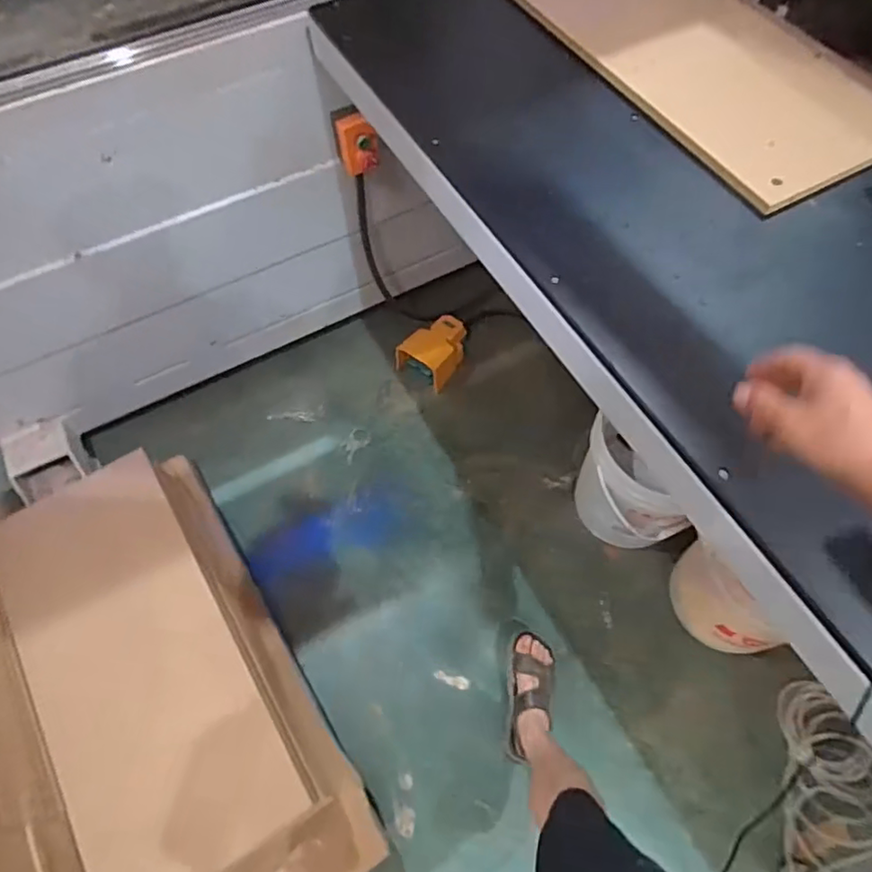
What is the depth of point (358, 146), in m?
1.211
